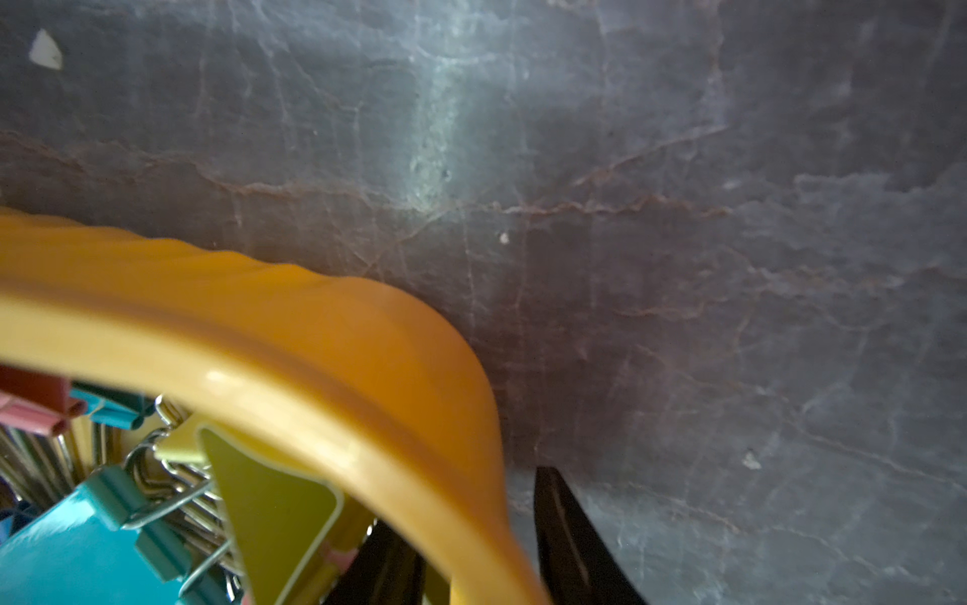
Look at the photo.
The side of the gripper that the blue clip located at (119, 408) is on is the left.
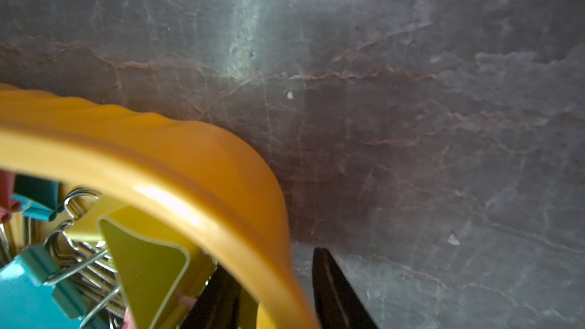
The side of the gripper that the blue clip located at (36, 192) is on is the left.
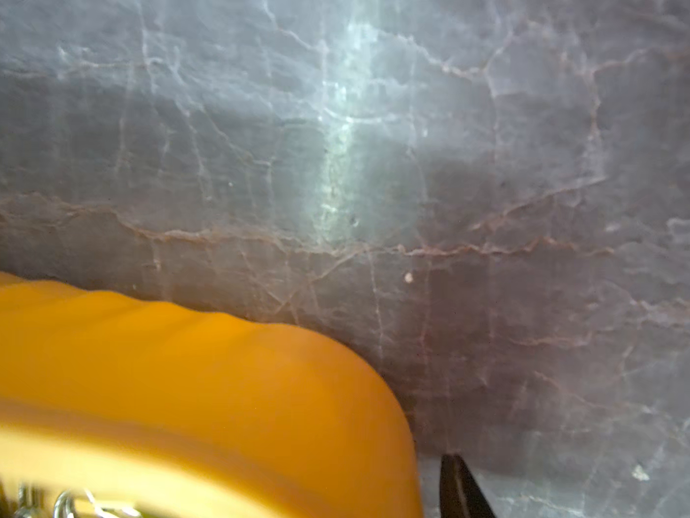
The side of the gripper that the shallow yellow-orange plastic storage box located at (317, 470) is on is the left.
